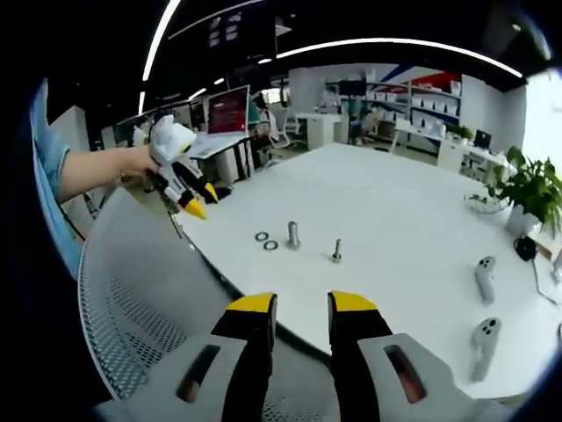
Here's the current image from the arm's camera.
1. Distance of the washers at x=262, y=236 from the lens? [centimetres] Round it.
47 centimetres
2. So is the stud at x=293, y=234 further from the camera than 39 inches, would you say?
No
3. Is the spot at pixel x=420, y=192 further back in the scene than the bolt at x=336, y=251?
Yes
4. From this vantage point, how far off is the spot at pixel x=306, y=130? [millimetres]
3833 millimetres
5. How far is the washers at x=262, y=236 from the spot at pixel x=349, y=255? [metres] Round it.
0.22 metres
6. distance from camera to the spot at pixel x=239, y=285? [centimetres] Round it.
35 centimetres
